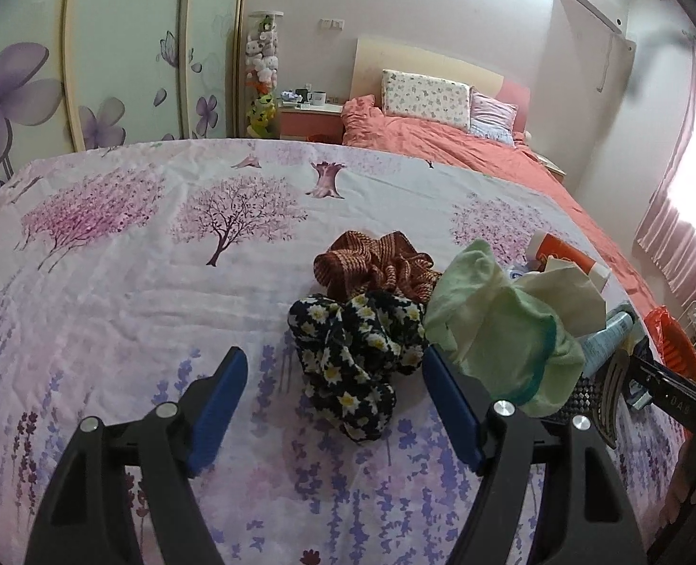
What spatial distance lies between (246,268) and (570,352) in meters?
0.21

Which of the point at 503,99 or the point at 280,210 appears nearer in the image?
the point at 280,210

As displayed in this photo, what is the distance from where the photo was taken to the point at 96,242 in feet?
0.63

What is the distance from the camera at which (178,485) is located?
4.3 centimetres

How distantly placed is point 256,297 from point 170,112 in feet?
4.85

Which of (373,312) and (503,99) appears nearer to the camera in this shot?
(373,312)

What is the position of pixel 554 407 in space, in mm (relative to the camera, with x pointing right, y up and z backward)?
(107, -64, -113)

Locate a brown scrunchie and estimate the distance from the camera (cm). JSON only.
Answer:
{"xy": [376, 264], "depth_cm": 16.9}

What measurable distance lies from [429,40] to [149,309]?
2410 mm

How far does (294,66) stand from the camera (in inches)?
67.37

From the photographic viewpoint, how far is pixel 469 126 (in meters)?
1.77

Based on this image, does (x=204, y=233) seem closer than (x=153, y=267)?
No

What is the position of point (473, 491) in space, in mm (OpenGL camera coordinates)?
(66, -109, -113)

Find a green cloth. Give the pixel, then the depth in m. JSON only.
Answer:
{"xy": [495, 330], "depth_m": 0.147}

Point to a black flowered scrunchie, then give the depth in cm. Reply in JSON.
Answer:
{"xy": [352, 349], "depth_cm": 12.5}

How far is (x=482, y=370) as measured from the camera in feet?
0.48

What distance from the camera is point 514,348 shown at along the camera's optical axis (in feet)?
0.45

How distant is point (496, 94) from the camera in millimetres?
1749

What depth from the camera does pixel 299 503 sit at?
10.3 centimetres
